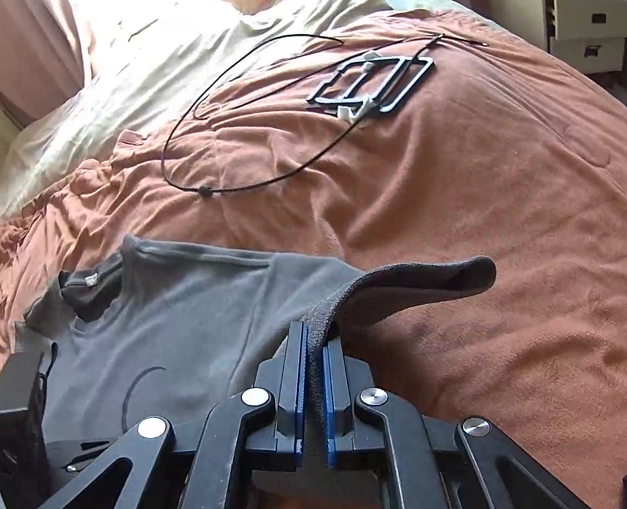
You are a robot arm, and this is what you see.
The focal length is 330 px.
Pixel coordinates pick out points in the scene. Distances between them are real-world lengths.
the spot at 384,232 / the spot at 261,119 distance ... 21.9 centimeters
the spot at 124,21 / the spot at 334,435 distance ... 158.5 centimeters
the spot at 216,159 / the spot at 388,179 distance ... 20.6 centimeters
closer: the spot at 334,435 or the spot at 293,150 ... the spot at 334,435
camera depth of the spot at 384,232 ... 27.1 centimeters
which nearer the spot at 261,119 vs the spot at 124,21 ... the spot at 261,119
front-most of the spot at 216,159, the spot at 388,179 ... the spot at 388,179
